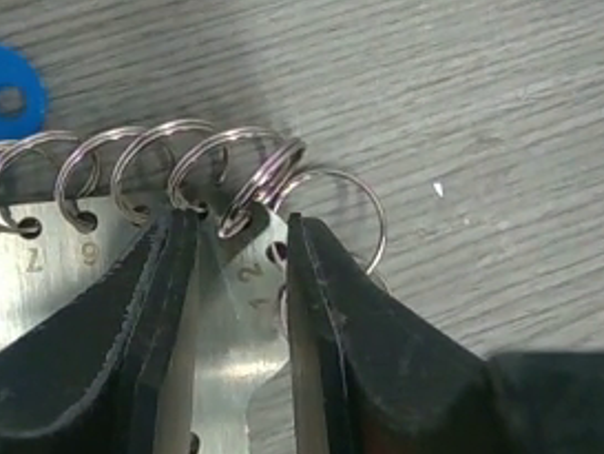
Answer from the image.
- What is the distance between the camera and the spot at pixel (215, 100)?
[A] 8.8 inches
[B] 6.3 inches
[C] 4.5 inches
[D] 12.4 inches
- [B] 6.3 inches
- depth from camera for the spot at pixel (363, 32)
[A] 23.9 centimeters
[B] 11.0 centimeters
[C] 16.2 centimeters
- [C] 16.2 centimeters
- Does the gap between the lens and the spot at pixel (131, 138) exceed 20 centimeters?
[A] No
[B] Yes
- [A] No
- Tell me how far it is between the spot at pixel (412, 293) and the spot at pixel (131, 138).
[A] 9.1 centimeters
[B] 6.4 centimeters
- [B] 6.4 centimeters
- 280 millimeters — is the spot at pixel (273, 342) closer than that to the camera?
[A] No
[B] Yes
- [B] Yes
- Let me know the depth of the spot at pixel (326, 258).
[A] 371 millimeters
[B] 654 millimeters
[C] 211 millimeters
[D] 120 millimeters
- [D] 120 millimeters
